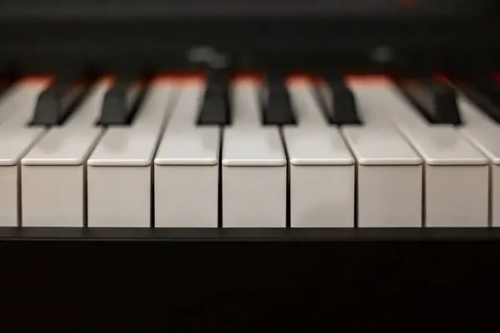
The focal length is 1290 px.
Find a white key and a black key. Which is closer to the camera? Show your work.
White key: pixel (127, 166), depth ≈ 50.0 cm
Black key: pixel (432, 101), depth ≈ 58.2 cm
Comparison: 50.0 < 58.2
Closer: white key
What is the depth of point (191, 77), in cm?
68.3
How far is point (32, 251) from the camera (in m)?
0.490
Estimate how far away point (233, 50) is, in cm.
67.8
